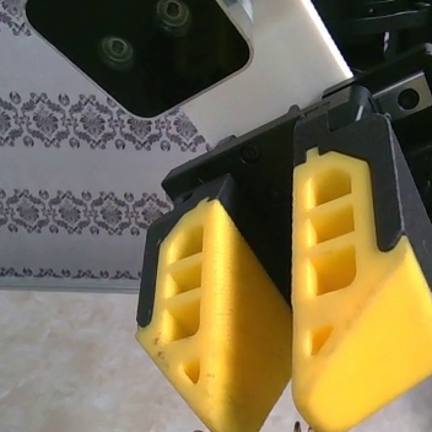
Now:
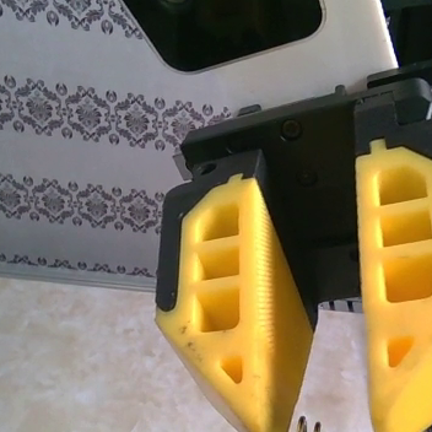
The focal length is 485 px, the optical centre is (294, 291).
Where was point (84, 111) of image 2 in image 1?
[87, 119]
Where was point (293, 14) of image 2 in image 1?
moved
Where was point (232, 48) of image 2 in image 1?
moved
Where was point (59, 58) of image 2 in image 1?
[58, 68]
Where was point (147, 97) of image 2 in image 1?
hidden
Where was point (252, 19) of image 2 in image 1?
moved
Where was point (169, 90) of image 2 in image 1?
hidden
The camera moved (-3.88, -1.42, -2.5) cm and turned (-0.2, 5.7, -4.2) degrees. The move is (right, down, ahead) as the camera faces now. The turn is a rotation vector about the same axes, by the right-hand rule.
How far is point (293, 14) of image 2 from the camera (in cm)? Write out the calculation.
Match in image 1: it moved, so can't triangulate
Estimated depth ≈ 11.9 cm
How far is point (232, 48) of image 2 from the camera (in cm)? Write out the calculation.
Match in image 1: it moved, so can't triangulate
Estimated depth ≈ 12.6 cm
